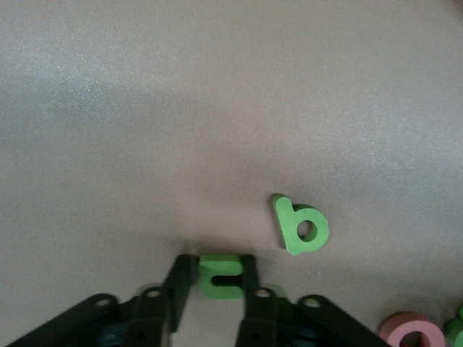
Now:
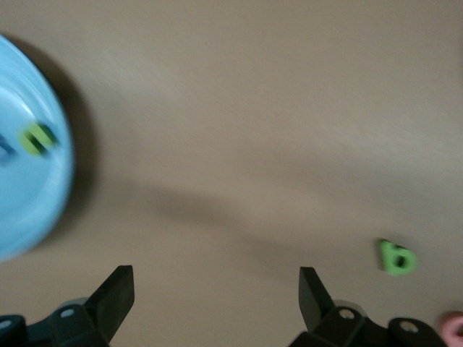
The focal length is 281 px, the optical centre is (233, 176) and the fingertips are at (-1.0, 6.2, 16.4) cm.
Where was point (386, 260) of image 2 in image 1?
[284, 230]
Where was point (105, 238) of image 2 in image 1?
out of view
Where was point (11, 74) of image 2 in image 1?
out of view
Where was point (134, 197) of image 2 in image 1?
out of view
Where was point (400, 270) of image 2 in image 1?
[306, 245]
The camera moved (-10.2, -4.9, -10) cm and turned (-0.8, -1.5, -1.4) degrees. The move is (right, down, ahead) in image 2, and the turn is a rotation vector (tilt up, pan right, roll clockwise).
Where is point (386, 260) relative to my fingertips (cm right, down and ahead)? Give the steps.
In image 1: (284, 230)
Lens distortion: small
Without the rotation = (284, 230) rotated by (0.8, 1.5, 1.4) degrees = (290, 228)
Disparity in x = 290 - 386 = -96 px
Pixels from centre = 290 - 233 = 57 px
Depth = (focal length · move right - pixels from centre · move ahead) / disparity = (281 · (-10.2) - 57 · (-10)) / (-96) = (-2866.2 - (-570)) / (-96) = -2296.2 / (-96) = 23.9 cm
Right of the camera ≈ 13.1 cm
Down from the camera ≈ 7.3 cm
From the fingertips = (right, down, depth) - fingertips = (13.1, 7.3, 23.9) - (-1.0, 6.2, 16.4) = (14.1, 1.1, 7.5) cm
Between the fingers? no
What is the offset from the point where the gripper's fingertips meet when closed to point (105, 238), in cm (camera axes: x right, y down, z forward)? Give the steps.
In image 1: out of view, so can't triangulate
Estimated depth ≈ 25.8 cm
Right of the camera = (x - centre x) · depth / focal length = (105 - 233) · 25.8 / 281 = -11.8 cm
Down from the camera = (y - centre y) · depth / focal length = (238 - 176) · 25.8 / 281 = 5.7 cm
From the fingertips = (right, down, depth) - fingertips = (-11.8, 5.7, 25.8) - (-1.0, 6.2, 16.4) = (-10.8, -0.5, 9.4) cm
Between the fingers? no
